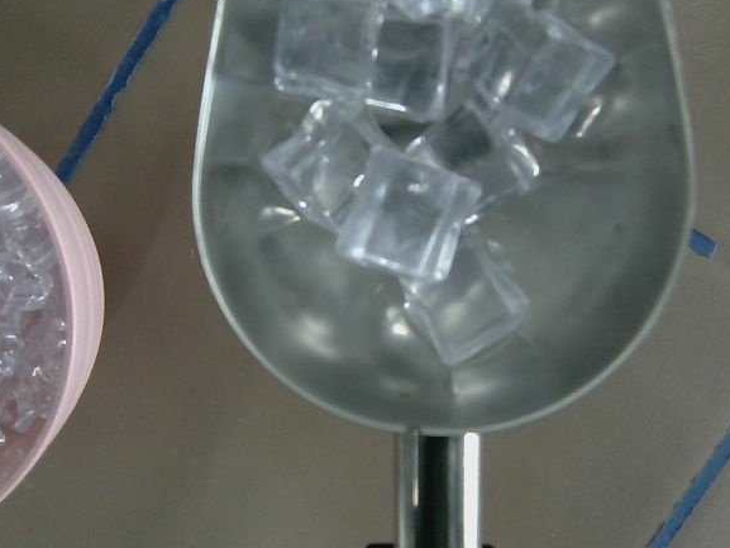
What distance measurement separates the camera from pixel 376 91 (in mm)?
141

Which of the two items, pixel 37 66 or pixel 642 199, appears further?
pixel 37 66

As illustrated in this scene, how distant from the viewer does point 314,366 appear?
133 millimetres

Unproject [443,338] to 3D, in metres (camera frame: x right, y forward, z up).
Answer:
(0.018, 0.136, -0.015)

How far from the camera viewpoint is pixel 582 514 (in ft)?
1.108

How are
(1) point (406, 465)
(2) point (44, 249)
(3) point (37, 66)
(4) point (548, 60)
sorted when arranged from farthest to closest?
(3) point (37, 66) → (2) point (44, 249) → (4) point (548, 60) → (1) point (406, 465)

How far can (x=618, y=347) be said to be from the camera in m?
0.135

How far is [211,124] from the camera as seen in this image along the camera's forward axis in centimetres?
12.9

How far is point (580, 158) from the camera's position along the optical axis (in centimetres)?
13.9

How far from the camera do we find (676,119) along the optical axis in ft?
0.687

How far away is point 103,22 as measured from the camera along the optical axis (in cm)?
31.4

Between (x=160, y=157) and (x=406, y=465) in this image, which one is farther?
(x=160, y=157)

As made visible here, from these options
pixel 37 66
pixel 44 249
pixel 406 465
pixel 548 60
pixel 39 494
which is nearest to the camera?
pixel 406 465

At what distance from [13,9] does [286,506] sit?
12.26 inches

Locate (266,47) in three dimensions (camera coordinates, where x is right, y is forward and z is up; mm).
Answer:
(-22, 130, 51)

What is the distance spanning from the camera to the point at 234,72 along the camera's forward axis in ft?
0.421

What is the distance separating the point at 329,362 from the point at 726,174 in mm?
287

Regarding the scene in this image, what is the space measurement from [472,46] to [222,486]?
0.942 ft

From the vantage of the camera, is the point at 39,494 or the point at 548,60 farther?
the point at 39,494

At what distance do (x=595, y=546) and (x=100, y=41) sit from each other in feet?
1.300

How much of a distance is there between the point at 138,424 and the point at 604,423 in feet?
0.867

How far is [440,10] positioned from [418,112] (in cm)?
2.4

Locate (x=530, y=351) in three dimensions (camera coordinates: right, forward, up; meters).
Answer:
(0.039, 0.136, -0.018)
